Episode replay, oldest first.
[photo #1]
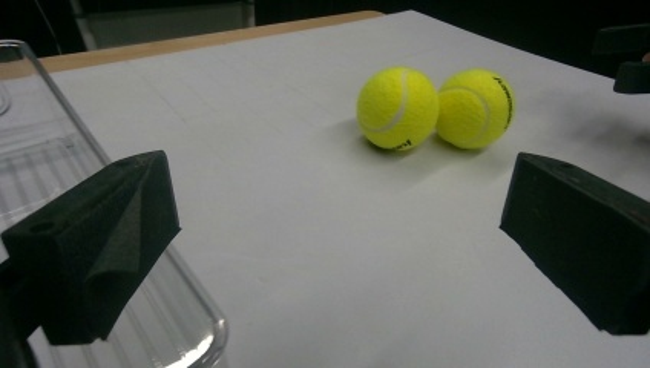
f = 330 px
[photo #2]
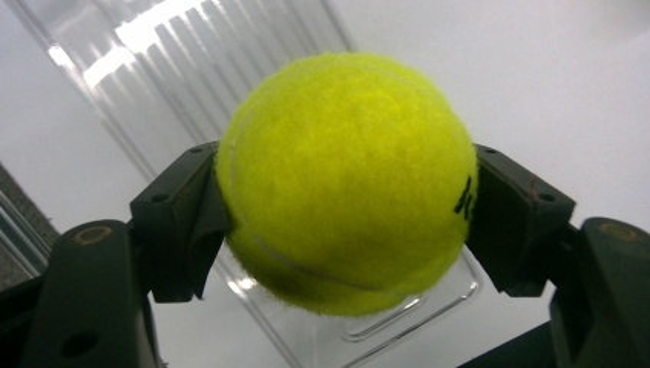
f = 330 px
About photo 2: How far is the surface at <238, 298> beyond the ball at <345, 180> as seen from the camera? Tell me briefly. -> Around 6.5 inches deeper.
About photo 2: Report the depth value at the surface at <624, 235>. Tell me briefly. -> I'd estimate 2.6 inches.
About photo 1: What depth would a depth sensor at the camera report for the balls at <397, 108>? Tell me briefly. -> That's 9.7 inches.
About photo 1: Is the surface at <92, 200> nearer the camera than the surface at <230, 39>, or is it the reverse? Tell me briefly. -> The surface at <92, 200>, it seems.
